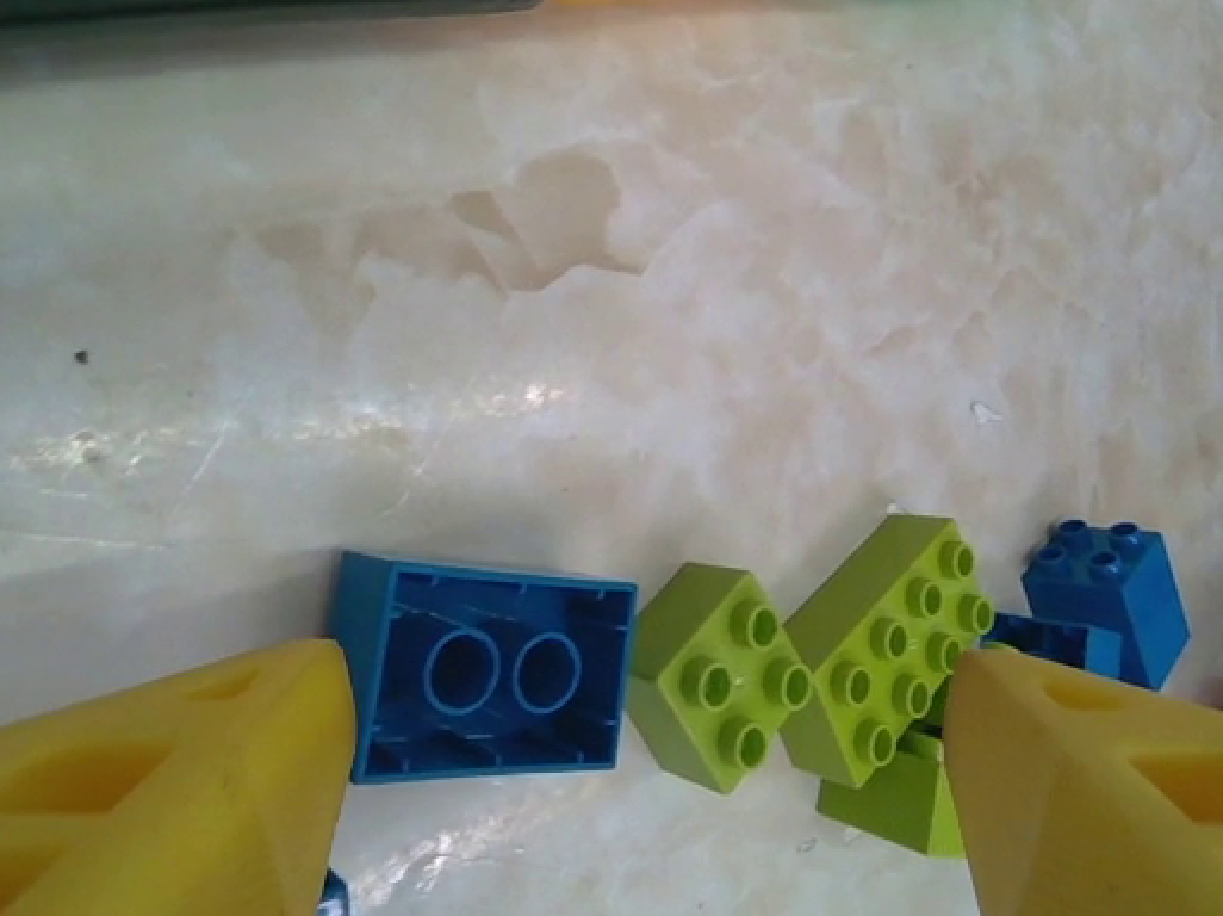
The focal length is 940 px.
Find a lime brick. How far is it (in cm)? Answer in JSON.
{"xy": [718, 676], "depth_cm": 18.0}
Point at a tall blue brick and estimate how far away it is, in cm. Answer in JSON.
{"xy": [1083, 647], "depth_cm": 25.4}
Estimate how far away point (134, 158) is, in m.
0.142
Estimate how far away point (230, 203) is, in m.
0.150
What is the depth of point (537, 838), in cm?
17.7
